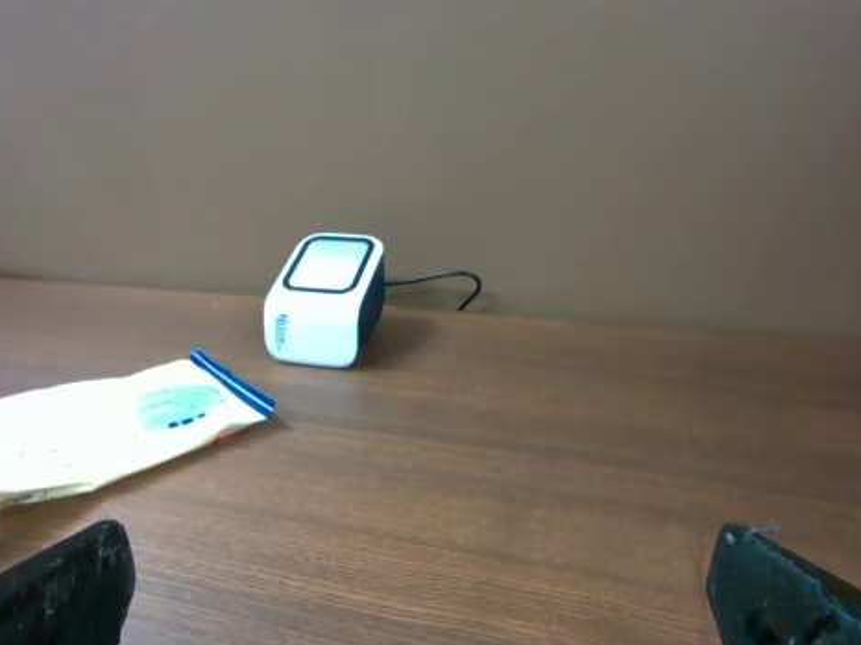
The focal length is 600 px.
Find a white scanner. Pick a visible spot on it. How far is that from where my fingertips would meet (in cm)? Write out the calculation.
Where the fingertips would meet: pixel (420, 550), depth: about 9.5 cm
White scanner: pixel (326, 298), depth: about 51.9 cm
Forward = object depth - fingertip depth = 51.9 - 9.5 = 42.4 cm
Right of the fingertips: about -8.2 cm
Down from the fingertips: about -6.2 cm
Straight-line distance = sqrt(forward^2 + right^2 + down^2) = sqrt(42.4^2 + (-8.2)^2 + (-6.2)^2) = 43.6 cm
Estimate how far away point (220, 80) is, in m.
0.605
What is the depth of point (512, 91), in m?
0.545
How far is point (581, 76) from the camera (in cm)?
52.7
